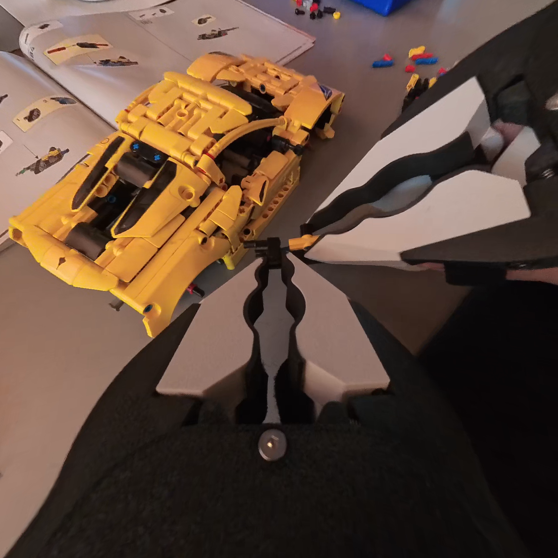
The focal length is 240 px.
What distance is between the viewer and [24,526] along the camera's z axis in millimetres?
125

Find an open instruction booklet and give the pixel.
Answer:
[88, 58]

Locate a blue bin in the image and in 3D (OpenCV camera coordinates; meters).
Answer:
(381, 3), at (0.132, -0.354, 0.307)

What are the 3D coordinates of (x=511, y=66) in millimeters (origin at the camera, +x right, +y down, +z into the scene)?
(85, -78, 88)

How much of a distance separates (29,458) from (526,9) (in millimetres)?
709

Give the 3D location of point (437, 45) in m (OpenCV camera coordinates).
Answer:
(0.196, -0.289, 0.295)

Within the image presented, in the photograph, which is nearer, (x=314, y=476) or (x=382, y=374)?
(x=314, y=476)

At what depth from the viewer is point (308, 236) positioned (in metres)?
0.149

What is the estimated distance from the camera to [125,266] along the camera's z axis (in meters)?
0.125

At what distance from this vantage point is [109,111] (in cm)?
21.3

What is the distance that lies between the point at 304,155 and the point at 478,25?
0.335 meters

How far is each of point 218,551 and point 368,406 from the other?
0.136ft

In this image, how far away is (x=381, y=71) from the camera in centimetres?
27.4

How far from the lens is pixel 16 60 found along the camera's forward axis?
237mm

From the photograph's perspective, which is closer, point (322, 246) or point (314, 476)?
point (314, 476)

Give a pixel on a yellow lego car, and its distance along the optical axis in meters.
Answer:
[167, 187], 0.131 meters

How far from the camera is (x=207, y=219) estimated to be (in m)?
0.142

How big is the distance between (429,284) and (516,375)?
0.236 ft

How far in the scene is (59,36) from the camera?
0.240 m

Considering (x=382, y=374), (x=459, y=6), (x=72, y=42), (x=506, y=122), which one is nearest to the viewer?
(x=382, y=374)
